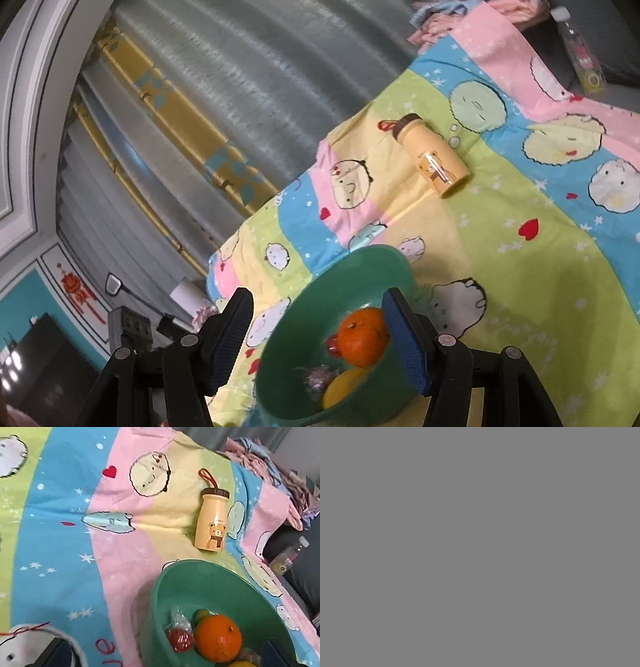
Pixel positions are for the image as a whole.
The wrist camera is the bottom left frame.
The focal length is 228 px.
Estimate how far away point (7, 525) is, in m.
0.282
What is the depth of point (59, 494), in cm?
35.4
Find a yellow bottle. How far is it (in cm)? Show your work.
Position in the image: (213, 517)
Edges: (199, 509), (227, 511)
Span in pixels = sqrt((227 - 199)^2 + (511 - 509)^2) = 28 px
Actual span: about 6.2 cm
Distance from the camera = focal length * actual span / span in pixels = 228 * 6.2 / 28 = 50.5 cm
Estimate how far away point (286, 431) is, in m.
1.085
